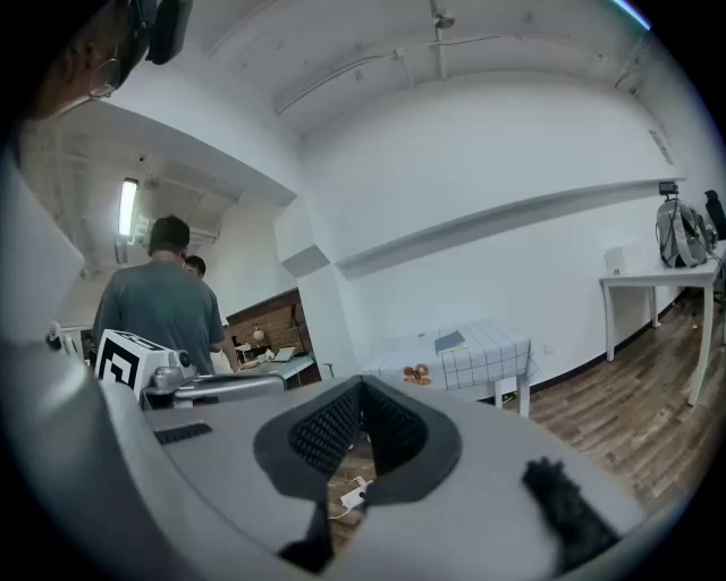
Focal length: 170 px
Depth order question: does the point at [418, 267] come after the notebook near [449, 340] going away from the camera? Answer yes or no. Yes
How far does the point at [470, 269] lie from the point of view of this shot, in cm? 114.6cm
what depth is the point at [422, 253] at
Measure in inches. 50.1in
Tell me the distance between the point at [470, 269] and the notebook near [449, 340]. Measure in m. 0.614m
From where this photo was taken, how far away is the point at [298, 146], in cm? 149.2cm
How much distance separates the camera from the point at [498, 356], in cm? 59.1cm
